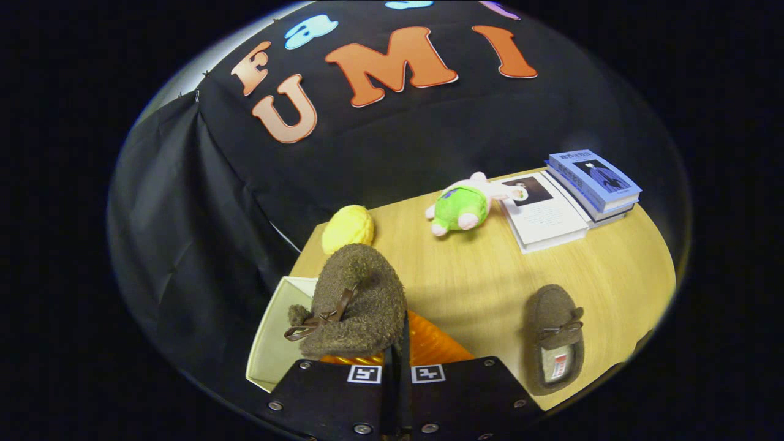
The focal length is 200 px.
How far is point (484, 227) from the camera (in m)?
0.443
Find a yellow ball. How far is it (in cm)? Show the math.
Location: (348, 228)
Edges: (321, 235), (373, 221)
Span in the image = sqrt((373 - 321)**2 + (235 - 221)**2) = 54 px
Physical span ~ 14.9 cm
Distance = focal length * physical span / span in the image = 200 * 14.9 / 54 = 55.2 cm
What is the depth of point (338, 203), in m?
0.834
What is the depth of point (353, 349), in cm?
8.4
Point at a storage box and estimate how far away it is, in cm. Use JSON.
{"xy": [269, 343], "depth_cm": 21.0}
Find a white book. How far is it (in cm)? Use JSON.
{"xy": [542, 211], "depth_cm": 36.1}
